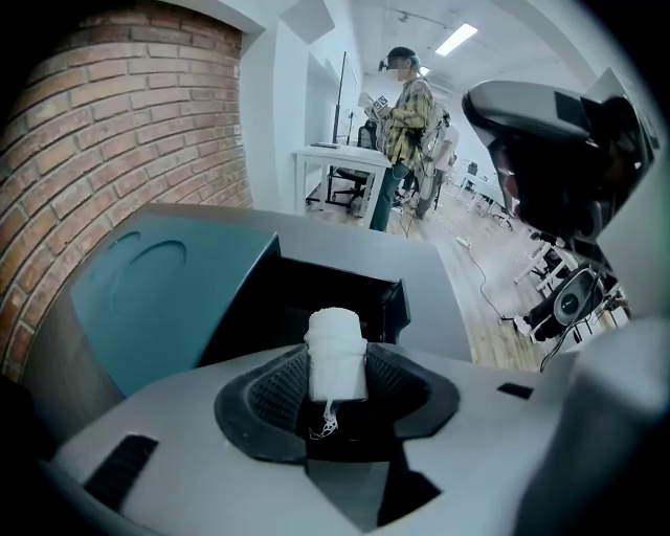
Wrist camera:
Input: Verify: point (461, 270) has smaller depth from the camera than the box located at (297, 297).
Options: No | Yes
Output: No
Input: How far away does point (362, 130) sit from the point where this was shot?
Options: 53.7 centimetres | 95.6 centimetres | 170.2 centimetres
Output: 170.2 centimetres
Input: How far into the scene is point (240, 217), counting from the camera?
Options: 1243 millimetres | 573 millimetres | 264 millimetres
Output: 264 millimetres
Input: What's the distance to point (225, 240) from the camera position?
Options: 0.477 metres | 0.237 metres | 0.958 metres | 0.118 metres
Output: 0.118 metres
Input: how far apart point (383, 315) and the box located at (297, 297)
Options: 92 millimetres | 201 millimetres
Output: 92 millimetres
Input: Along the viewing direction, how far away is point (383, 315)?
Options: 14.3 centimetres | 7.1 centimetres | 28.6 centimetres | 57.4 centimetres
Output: 14.3 centimetres
